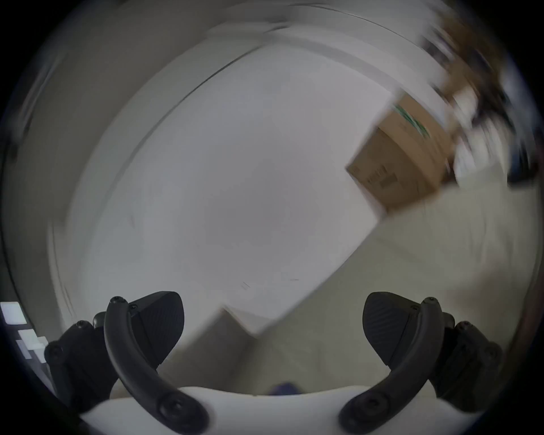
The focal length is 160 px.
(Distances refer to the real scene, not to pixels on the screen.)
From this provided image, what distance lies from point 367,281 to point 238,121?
65.74 inches

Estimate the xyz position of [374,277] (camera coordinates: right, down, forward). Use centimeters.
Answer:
(48.4, 28.1, 63.5)

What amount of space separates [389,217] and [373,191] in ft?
0.82

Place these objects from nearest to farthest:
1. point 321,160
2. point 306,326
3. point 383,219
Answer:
point 306,326
point 383,219
point 321,160

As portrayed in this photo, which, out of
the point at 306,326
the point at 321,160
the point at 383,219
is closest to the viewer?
the point at 306,326

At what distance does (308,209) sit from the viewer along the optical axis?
4.032 ft

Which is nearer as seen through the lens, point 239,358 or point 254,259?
point 239,358

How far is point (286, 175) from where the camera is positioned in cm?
127.5

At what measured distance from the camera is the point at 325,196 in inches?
48.22

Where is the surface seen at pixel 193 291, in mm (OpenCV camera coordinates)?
(-719, 666, 1254)

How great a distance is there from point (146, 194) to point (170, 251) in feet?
2.45

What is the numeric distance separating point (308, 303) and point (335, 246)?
47.8 centimetres

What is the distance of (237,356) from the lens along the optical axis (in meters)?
0.79

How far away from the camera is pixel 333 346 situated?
0.45 metres

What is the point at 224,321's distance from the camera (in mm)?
1030

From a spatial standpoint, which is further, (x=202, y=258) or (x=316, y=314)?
(x=202, y=258)

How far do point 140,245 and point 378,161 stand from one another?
2.28 meters

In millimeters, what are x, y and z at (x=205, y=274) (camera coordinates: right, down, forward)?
(-572, 486, 1260)

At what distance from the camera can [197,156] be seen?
1.40 m

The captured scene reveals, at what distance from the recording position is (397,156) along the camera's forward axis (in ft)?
2.14

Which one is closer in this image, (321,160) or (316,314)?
(316,314)

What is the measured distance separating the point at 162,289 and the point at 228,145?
1.57 meters

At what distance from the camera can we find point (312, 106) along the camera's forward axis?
131.8 cm
